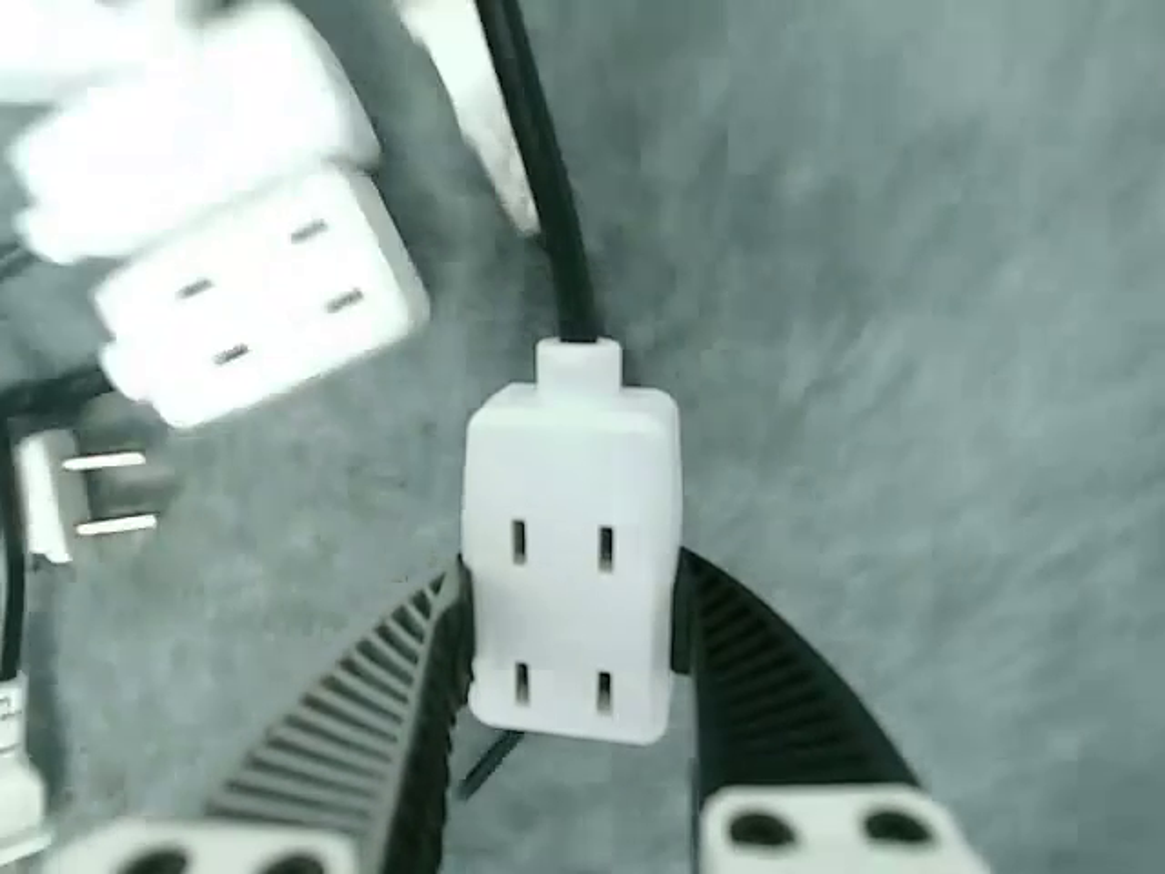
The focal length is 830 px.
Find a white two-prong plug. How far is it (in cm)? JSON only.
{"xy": [572, 508], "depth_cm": 11.2}
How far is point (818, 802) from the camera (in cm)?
7.5
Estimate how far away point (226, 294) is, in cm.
12.7
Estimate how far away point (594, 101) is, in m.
0.129
